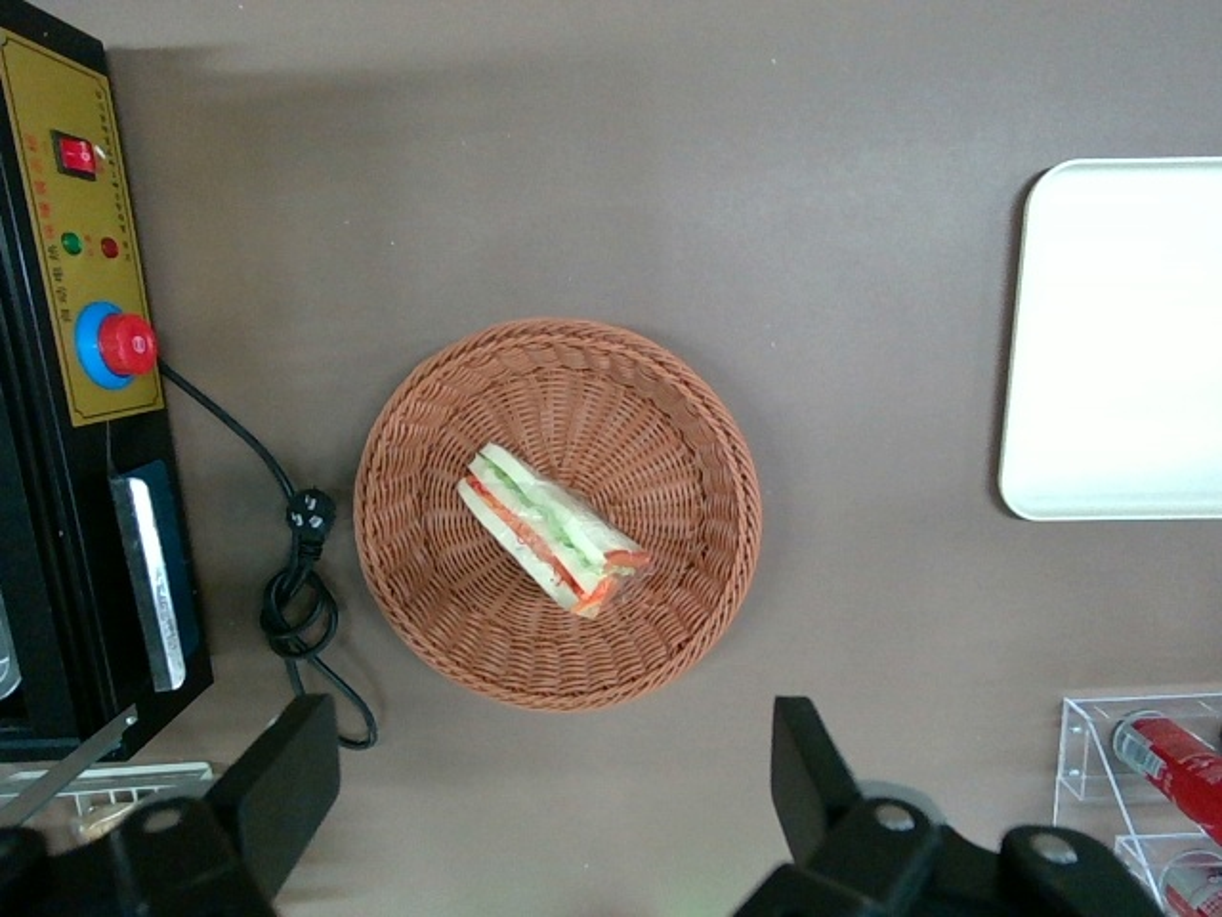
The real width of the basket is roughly 0.291 m.
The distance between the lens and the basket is 0.568 m.
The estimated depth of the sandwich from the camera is 0.489 m.
